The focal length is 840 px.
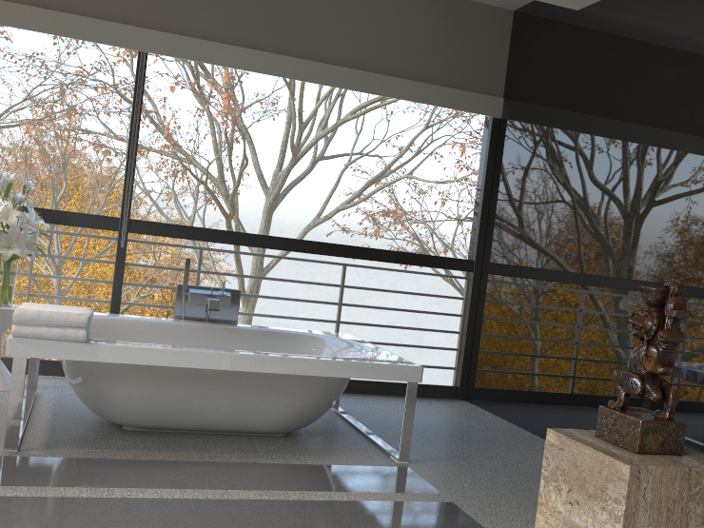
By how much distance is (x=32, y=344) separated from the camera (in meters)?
3.75

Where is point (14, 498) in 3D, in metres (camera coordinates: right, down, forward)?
(-1.24, 0.86, 3.16)

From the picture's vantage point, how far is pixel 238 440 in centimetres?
439

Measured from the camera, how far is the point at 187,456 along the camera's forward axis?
13.1 ft

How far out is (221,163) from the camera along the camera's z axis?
55.8ft

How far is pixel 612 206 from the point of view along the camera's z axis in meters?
4.87

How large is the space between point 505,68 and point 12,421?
4.33 metres

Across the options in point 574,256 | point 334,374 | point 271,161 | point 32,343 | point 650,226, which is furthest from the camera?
point 271,161

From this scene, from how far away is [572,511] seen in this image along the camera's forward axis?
1.82 meters

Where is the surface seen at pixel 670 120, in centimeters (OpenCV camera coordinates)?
(170, -77, 444)

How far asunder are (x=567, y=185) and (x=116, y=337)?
9.59 feet

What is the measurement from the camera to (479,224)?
6.41 meters

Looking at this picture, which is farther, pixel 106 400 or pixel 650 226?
pixel 650 226

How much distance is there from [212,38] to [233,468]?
10.3ft

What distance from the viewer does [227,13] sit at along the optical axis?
5.78m

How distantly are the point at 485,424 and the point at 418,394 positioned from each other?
0.88 meters

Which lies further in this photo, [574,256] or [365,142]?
[365,142]

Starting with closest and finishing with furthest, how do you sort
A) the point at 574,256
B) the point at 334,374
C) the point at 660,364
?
1. the point at 660,364
2. the point at 334,374
3. the point at 574,256

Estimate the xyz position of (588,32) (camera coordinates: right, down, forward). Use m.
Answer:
(1.50, -1.47, 5.33)

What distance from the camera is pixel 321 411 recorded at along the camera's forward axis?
4.56m

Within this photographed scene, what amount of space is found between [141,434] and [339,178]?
15.4 meters

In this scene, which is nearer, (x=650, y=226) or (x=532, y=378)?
(x=650, y=226)

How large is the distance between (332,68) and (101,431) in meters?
3.02
